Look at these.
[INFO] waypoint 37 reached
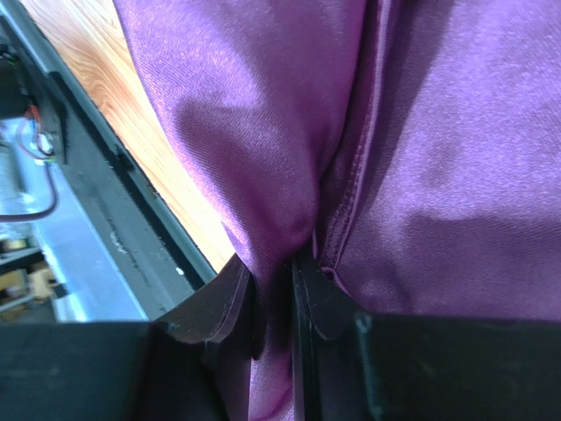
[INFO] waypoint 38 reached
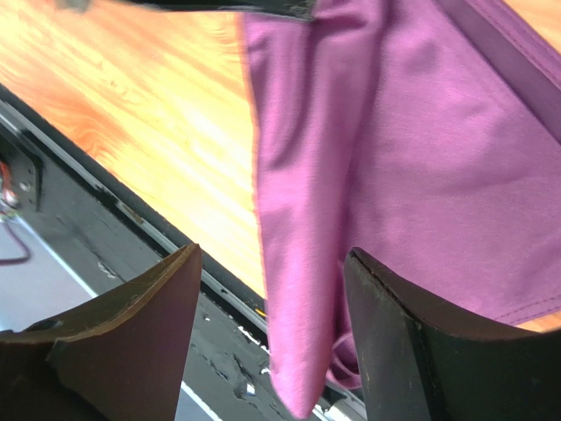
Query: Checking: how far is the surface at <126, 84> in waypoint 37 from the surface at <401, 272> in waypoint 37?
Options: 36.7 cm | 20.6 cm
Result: 20.6 cm
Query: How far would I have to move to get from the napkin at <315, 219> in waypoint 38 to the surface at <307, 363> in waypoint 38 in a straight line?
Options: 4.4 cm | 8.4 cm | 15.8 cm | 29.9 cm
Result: 8.4 cm
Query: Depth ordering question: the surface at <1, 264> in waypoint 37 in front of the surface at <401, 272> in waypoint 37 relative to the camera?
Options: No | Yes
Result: No
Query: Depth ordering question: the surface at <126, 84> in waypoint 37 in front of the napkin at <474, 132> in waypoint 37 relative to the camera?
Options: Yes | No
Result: No
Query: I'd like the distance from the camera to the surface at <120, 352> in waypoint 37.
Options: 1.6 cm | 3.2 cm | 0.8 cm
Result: 3.2 cm
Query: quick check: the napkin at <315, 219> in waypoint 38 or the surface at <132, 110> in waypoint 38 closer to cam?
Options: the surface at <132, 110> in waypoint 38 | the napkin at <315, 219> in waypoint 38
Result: the napkin at <315, 219> in waypoint 38
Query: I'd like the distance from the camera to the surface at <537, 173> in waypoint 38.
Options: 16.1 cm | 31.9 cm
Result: 16.1 cm
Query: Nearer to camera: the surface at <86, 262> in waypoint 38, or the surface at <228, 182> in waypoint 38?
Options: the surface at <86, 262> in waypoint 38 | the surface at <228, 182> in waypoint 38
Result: the surface at <228, 182> in waypoint 38
